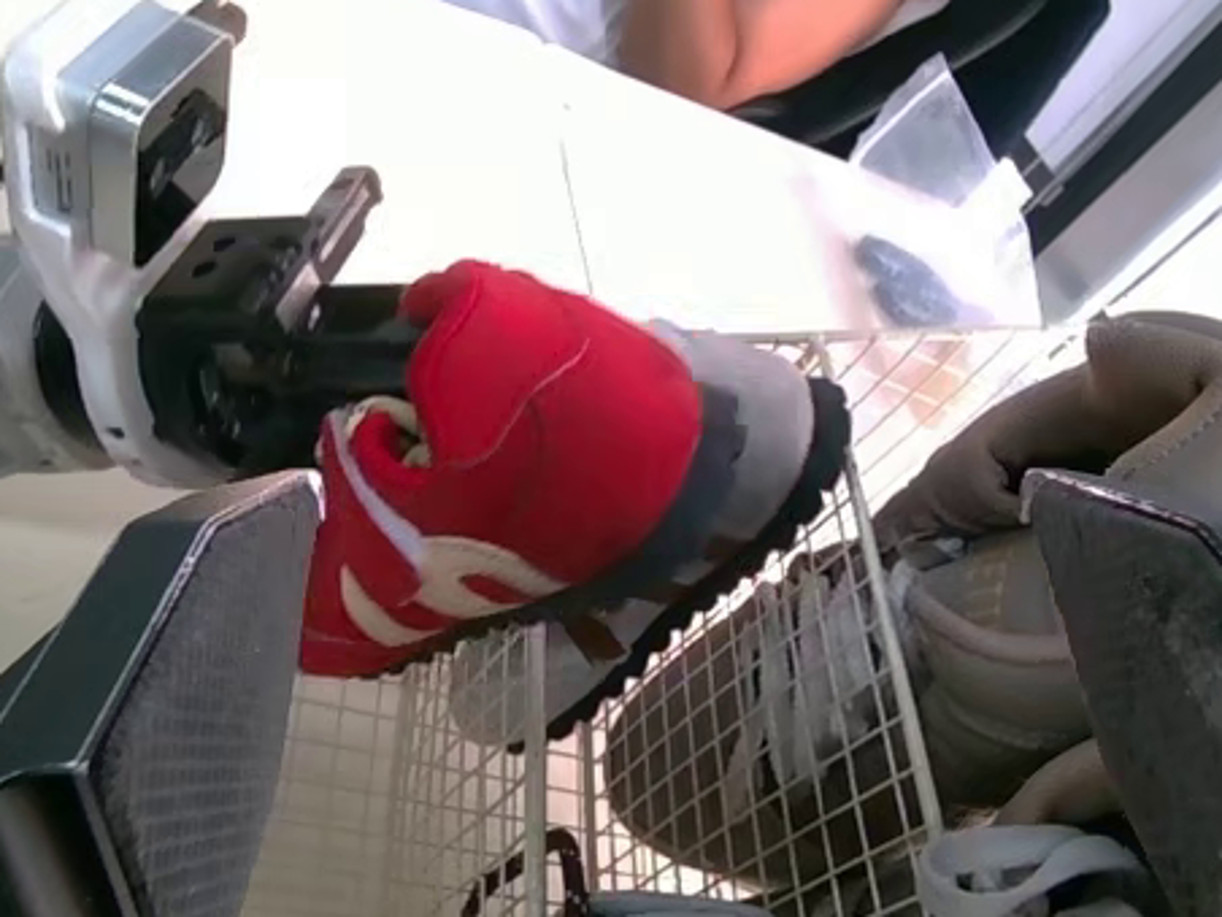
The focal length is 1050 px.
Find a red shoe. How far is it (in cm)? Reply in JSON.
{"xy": [547, 480], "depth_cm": 20.2}
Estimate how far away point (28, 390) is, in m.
0.244
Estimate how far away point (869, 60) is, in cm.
95.4
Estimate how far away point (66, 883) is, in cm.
6.1
